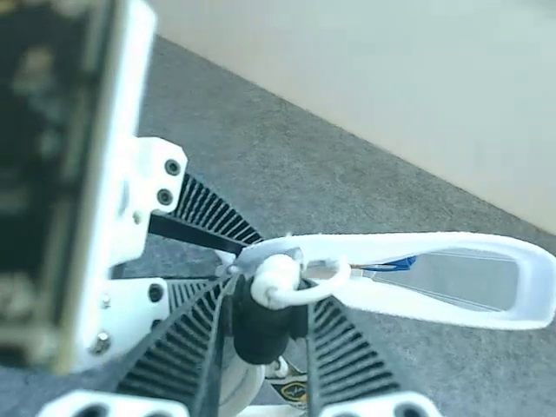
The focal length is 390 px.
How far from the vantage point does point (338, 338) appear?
0.312ft

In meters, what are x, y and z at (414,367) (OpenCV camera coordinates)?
(0.099, 0.124, 0.308)

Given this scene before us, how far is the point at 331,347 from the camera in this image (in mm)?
92

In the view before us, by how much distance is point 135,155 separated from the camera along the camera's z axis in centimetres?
12.5

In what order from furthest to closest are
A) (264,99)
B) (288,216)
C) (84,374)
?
1. (264,99)
2. (288,216)
3. (84,374)

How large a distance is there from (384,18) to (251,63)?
0.633ft

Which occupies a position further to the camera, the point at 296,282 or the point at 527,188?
the point at 527,188

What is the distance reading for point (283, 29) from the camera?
0.494 metres

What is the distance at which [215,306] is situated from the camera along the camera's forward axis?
0.107 meters

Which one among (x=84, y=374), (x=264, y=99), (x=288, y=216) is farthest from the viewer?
(x=264, y=99)

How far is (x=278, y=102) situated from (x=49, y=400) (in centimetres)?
43.3

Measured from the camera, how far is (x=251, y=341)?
0.396ft

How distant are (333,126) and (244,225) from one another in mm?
397

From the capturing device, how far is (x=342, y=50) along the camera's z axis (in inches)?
18.67

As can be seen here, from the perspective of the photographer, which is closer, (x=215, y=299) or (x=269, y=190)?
(x=215, y=299)

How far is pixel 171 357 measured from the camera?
0.087m

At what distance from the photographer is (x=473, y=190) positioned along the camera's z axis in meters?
0.499

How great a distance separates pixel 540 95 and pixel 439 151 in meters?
0.120

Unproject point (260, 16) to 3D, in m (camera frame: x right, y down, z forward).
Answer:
(-0.036, -0.245, 0.499)

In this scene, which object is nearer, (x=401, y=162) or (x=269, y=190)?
(x=269, y=190)

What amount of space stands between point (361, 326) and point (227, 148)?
37.2 cm

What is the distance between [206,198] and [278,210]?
0.241m

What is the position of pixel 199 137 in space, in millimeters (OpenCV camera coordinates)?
(-102, -82, 448)
